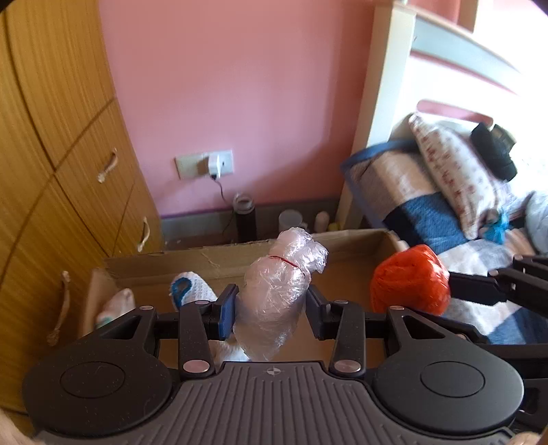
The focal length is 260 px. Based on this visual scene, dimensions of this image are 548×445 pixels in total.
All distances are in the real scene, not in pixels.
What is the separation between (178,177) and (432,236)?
69.0 centimetres

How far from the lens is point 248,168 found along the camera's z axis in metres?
0.76

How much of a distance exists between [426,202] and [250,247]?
472mm

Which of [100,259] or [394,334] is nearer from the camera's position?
[394,334]

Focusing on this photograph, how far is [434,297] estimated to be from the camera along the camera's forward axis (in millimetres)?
119

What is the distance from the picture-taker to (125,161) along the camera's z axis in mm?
557

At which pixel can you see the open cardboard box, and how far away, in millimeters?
(219,260), 252 millimeters

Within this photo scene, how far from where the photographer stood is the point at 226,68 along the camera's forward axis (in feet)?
1.67

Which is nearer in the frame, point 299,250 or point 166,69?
point 299,250

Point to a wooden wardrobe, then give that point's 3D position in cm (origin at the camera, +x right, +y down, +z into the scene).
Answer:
(62, 171), at (-33.1, -10.0, 29.9)

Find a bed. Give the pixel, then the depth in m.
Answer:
(432, 222), 0.483 m

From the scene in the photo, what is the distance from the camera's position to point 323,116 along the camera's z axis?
2.147ft

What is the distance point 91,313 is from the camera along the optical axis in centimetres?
19.3

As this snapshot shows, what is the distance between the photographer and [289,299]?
0.419 feet

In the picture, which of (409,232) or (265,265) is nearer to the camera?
(265,265)

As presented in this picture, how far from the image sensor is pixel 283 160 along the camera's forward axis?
0.75 meters

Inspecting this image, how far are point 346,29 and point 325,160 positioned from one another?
1.361 feet

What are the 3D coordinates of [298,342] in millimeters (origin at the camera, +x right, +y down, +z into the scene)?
(24, 98, 221)

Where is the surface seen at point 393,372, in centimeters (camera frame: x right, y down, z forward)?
(3.1, 3.5, 5.4)

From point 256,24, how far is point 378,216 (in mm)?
533
